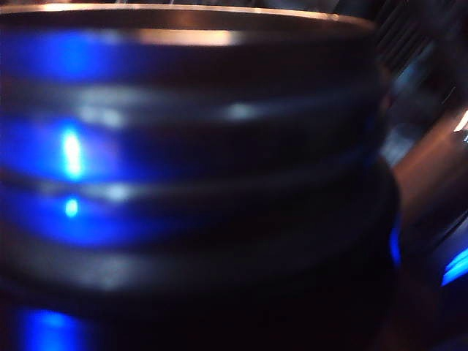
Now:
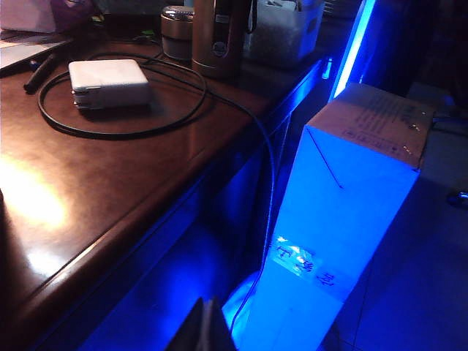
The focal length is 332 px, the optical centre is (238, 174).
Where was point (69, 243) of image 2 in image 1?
out of view
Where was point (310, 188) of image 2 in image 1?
out of view
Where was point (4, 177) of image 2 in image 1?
out of view
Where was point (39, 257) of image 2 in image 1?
out of view
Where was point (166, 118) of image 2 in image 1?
out of view
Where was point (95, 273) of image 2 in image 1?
out of view
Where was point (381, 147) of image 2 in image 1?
out of view
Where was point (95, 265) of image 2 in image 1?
out of view
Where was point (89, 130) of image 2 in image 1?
out of view
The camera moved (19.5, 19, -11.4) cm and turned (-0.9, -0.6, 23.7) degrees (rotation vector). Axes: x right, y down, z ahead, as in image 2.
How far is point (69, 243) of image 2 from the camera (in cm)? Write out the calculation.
Same point in image 1: out of view, so can't triangulate
Estimated depth ≈ 22.2 cm
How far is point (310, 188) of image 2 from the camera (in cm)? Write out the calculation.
Same point in image 1: out of view, so can't triangulate
Estimated depth ≈ 35.8 cm
